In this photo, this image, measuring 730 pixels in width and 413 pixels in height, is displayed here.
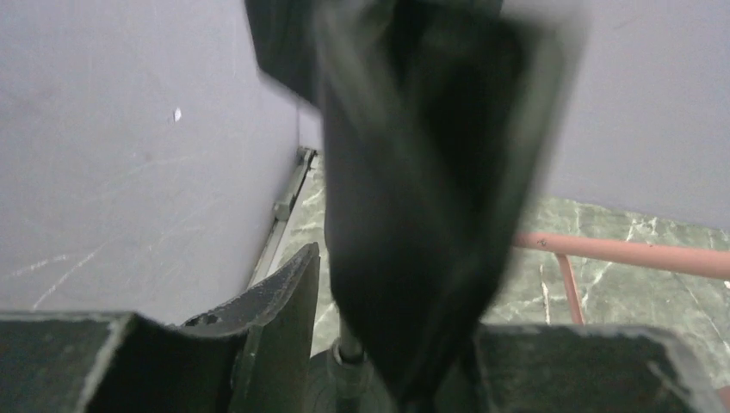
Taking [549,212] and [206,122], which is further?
[549,212]

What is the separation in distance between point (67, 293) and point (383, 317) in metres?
0.148

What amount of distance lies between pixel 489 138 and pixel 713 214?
585 millimetres

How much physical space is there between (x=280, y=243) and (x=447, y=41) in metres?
0.359

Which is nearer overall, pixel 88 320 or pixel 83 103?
pixel 88 320

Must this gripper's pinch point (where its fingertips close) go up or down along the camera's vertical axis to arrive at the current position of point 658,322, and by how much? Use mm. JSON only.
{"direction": "down", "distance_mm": 101}

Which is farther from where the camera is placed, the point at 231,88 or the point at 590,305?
the point at 590,305

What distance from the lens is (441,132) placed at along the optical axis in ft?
0.232

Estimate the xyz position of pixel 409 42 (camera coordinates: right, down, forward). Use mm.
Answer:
(9, -34, 75)

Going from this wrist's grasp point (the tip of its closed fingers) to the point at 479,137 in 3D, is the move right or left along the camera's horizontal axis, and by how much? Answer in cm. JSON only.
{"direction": "right", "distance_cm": 2.7}

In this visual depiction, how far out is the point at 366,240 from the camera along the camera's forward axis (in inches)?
3.14

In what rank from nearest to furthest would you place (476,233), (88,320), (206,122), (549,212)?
(88,320) → (476,233) → (206,122) → (549,212)

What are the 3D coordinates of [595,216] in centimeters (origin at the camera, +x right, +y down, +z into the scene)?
(29.8, 1.0, 47.5)

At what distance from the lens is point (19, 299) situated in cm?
13.3

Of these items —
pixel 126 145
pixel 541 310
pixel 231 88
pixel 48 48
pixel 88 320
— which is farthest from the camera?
pixel 541 310

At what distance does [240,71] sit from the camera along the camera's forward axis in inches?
10.92

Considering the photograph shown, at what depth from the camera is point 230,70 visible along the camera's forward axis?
25.9cm

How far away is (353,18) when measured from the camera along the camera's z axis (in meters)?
0.078

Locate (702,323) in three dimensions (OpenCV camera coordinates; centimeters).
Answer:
(35.4, 12.1, 38.5)

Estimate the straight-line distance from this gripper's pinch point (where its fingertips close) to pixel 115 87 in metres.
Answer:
0.122

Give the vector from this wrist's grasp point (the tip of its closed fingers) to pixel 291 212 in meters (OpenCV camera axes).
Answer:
(-0.080, -0.014, 0.292)

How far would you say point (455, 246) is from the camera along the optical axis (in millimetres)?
66

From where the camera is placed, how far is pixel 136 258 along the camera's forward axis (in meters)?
0.195

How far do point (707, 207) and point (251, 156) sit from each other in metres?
0.552

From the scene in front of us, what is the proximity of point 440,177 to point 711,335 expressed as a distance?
480 mm

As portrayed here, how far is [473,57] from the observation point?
0.226 ft
